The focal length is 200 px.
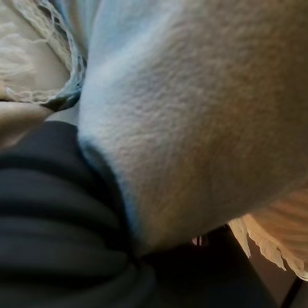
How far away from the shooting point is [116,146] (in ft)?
0.191

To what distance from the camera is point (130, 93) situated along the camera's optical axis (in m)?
0.057

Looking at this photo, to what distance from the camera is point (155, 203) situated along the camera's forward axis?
0.062m

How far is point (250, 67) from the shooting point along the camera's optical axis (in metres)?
0.051

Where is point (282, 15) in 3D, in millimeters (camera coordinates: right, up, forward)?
(29, 32, 46)

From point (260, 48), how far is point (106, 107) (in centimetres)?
4.3

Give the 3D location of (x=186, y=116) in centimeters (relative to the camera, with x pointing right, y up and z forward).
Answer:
(0.9, 1.0, 5.5)

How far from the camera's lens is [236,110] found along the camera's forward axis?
0.055m

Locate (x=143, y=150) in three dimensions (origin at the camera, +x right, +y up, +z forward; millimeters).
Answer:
(-3, 1, 57)

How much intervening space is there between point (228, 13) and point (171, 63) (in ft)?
0.055

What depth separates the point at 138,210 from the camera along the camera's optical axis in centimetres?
6.2

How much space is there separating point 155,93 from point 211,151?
2.4 centimetres

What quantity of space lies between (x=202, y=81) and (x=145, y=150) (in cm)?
2.4

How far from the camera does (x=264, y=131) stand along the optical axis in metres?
0.059

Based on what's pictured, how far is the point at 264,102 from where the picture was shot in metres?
0.055

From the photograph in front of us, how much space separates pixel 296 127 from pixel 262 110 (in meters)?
0.012

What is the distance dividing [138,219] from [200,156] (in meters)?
0.027

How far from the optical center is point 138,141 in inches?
2.25
